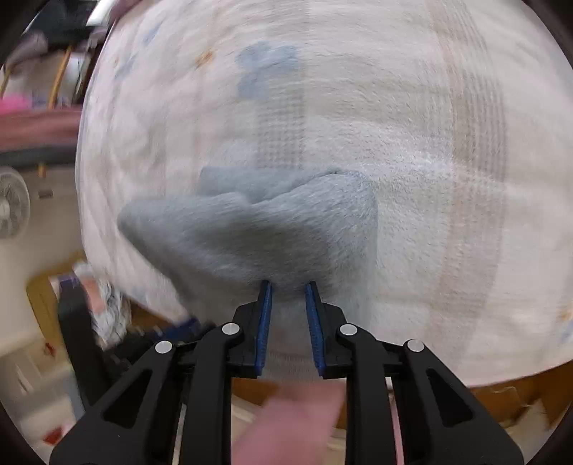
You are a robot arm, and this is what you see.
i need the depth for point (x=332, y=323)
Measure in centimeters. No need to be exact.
Roughly 9 centimeters.

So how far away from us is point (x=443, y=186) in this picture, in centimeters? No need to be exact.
I'd estimate 14 centimeters.

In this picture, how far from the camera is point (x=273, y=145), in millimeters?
Maybe 191 millimeters.

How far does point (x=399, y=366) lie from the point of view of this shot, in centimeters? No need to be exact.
Point (x=399, y=366) sits about 6 centimeters away.

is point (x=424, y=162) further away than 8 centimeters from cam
Yes.

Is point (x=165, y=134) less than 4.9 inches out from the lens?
No.

